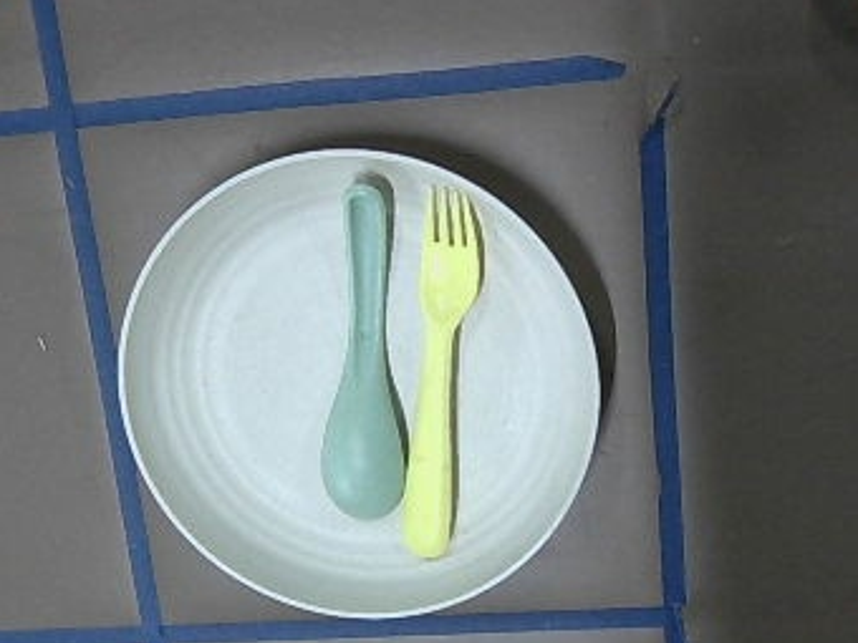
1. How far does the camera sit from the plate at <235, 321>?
About 19.9 inches.
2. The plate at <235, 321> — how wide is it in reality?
About 7.9 inches.
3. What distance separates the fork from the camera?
About 18.7 inches.
